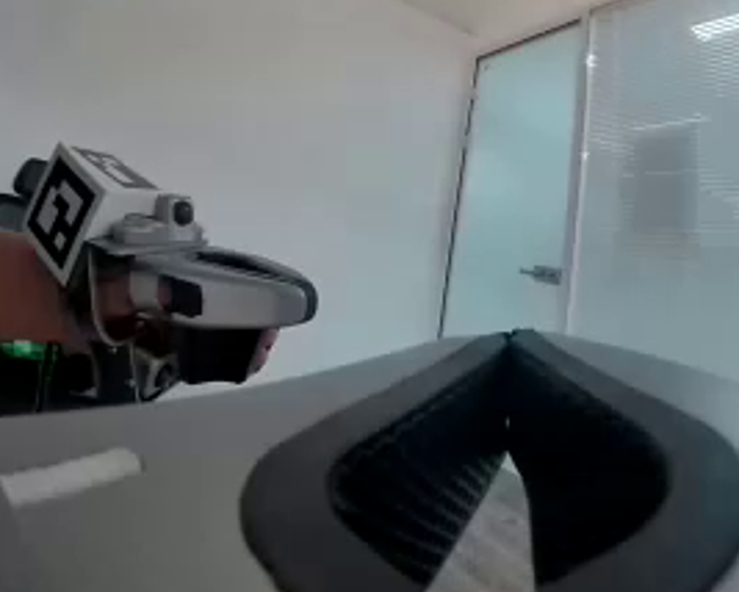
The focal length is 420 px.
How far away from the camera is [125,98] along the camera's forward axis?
1705 mm

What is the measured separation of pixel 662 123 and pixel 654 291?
628mm

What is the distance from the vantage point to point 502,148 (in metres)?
1.975

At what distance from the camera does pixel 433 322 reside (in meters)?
2.398

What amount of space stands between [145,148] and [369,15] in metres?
1.295

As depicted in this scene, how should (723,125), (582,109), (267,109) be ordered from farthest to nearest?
(267,109)
(582,109)
(723,125)

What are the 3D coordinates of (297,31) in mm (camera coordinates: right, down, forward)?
(-432, -1244, 1863)

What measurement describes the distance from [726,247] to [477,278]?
4.066ft

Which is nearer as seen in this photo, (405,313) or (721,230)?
(721,230)

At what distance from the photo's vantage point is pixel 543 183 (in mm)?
1720

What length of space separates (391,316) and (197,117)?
4.389 ft

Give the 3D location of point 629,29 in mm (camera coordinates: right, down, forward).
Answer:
(1037, -1052, 1245)

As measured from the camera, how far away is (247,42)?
5.931 ft

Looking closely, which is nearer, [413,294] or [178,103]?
[178,103]

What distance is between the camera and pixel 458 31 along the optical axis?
6.997 feet

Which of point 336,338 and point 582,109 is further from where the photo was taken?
point 336,338

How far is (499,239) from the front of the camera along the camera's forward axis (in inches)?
78.08

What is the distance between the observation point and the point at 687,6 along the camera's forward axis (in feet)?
3.250

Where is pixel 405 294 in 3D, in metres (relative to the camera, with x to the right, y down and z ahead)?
(0.186, -0.005, 2.321)

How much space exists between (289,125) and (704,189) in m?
1.806

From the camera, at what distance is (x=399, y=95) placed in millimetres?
2103

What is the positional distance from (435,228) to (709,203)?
1462 mm

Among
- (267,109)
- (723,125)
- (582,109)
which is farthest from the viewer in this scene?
(267,109)
